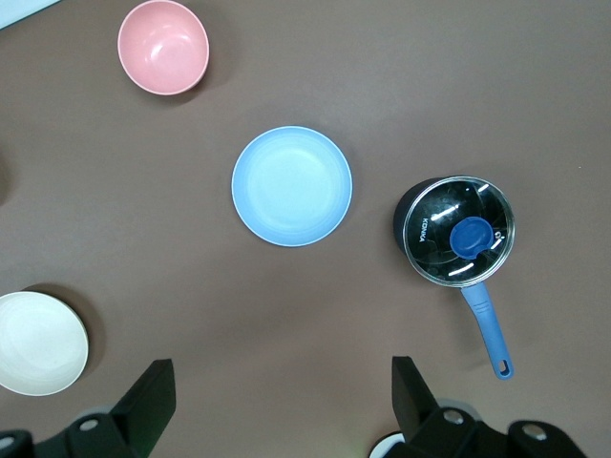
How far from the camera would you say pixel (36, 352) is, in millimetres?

654 millimeters

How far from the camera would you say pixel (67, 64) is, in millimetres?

603 millimeters

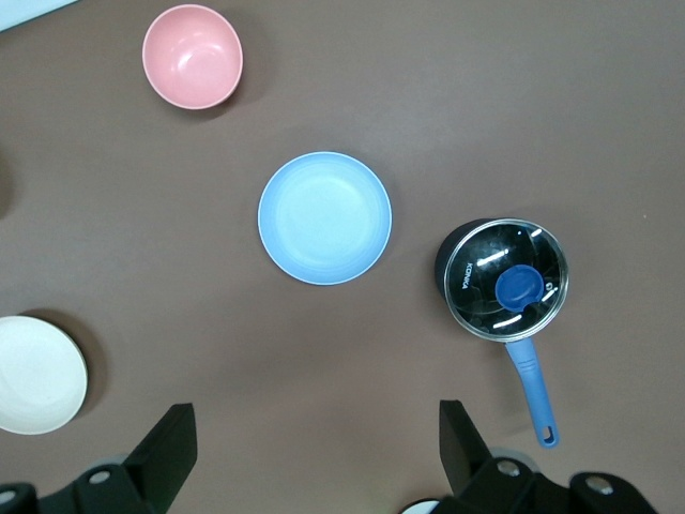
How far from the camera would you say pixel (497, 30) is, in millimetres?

597 millimeters

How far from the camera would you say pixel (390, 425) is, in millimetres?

686 millimeters

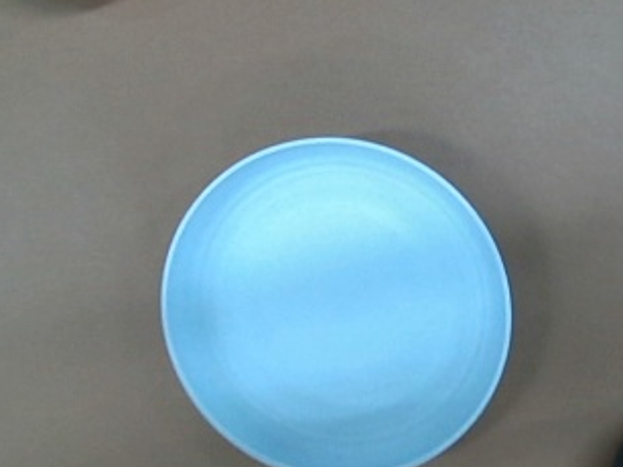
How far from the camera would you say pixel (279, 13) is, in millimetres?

458 millimeters

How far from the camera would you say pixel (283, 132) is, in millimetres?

465 millimeters

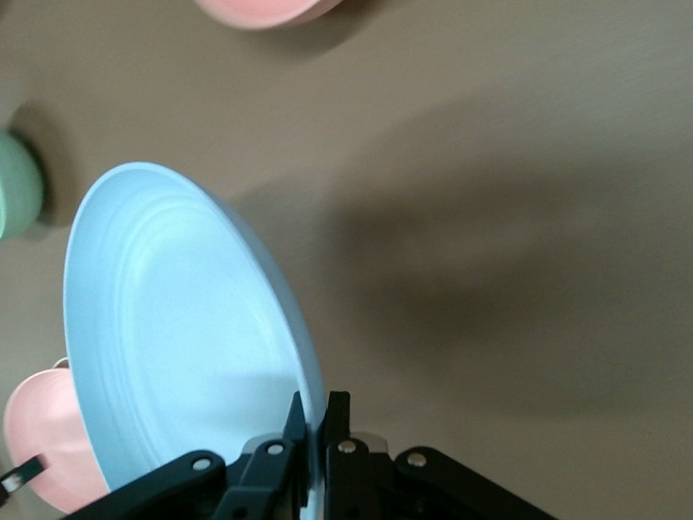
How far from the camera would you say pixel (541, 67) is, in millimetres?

219 millimeters

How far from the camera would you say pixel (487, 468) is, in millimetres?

293 millimeters

